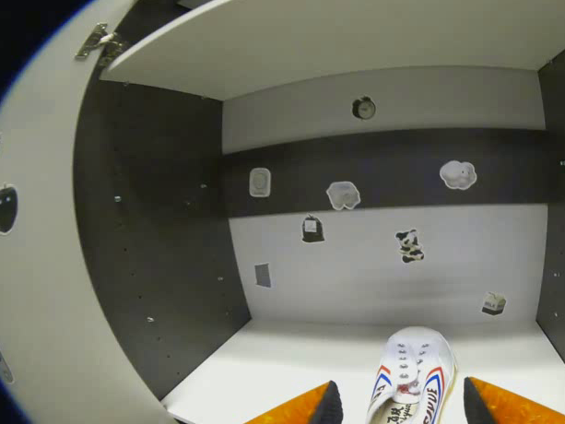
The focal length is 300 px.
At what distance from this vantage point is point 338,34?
273 mm

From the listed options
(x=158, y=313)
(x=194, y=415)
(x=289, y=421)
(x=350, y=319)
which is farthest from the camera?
(x=350, y=319)

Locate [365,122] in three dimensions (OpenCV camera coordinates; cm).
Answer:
(10.6, -14.4, 38.4)

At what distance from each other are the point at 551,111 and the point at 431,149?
0.604 ft

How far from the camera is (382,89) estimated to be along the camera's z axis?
367 mm

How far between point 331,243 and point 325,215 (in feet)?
0.162

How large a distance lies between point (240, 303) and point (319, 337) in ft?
0.531

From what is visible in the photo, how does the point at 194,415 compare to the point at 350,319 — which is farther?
the point at 350,319

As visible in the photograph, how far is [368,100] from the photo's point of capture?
1.242 feet

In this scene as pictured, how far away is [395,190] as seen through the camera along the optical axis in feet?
1.242

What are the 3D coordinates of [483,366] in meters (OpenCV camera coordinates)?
(0.232, 0.219, 0.252)

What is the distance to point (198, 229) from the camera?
446 millimetres

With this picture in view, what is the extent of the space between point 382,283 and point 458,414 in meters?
0.245

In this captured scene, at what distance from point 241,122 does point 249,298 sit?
1.126ft

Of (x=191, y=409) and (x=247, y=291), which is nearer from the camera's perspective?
(x=191, y=409)

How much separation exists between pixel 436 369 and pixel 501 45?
44.1 centimetres

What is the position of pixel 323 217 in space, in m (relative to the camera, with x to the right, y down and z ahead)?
(0.061, 0.010, 0.432)

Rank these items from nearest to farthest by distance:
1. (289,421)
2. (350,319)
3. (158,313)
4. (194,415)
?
(289,421) → (194,415) → (158,313) → (350,319)

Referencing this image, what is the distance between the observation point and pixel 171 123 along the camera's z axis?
1.296ft

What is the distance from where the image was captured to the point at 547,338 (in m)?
0.247

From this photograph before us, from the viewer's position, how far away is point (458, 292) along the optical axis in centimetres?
35.7

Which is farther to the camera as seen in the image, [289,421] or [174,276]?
[174,276]

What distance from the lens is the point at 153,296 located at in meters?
0.352
